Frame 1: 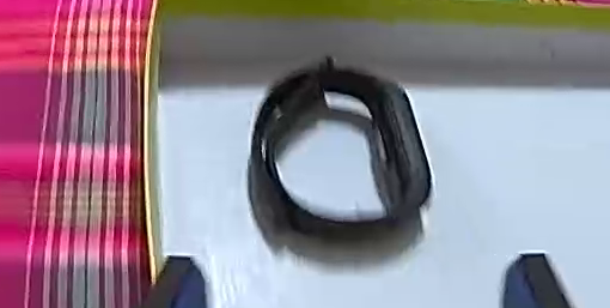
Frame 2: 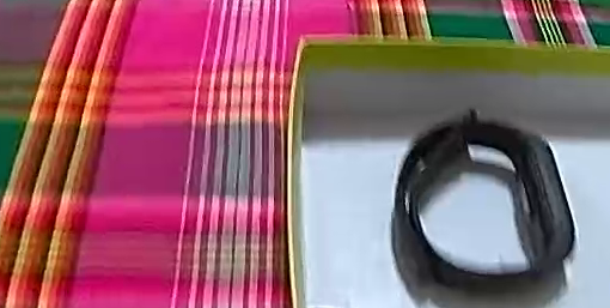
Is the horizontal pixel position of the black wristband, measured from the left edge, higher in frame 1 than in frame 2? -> No
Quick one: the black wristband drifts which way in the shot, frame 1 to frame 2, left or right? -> Right
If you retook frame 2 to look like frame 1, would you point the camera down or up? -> Down
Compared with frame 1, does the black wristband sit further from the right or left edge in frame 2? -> Left
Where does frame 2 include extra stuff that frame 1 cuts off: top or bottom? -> Top
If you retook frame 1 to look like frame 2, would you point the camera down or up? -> Up
